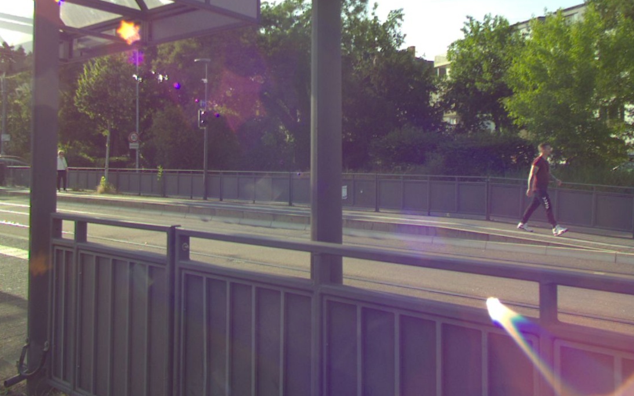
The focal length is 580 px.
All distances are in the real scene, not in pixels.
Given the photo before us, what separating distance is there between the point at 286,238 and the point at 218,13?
8024mm

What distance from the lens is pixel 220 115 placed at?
114 ft

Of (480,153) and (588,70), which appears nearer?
(588,70)

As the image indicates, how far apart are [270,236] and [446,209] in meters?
4.43

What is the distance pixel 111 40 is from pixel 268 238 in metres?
7.10

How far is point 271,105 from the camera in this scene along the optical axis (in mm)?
29971

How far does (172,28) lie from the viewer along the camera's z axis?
4.90 metres

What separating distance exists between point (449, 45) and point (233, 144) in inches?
566

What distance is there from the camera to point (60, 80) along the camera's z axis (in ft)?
9.85

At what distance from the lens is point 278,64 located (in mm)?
31110

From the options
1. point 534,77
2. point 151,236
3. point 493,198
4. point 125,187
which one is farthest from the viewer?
point 534,77

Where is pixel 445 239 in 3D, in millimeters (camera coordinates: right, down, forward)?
(2354, 726, 11261)

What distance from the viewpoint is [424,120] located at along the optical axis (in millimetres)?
31775

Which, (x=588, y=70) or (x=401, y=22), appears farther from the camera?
(x=401, y=22)

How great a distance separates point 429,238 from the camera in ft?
37.4

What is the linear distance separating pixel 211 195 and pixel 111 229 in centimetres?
588

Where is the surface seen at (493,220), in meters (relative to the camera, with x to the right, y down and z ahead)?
(3.87, 0.45, 13.43)

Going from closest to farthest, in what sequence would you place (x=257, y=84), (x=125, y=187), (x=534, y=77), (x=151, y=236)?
1. (x=151, y=236)
2. (x=125, y=187)
3. (x=534, y=77)
4. (x=257, y=84)

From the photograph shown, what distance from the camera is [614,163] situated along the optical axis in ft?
75.3

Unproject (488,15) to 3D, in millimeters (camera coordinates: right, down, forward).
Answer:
(9554, -9949, 32753)

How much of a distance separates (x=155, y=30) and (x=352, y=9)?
3.51m

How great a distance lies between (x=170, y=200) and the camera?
64.5 feet
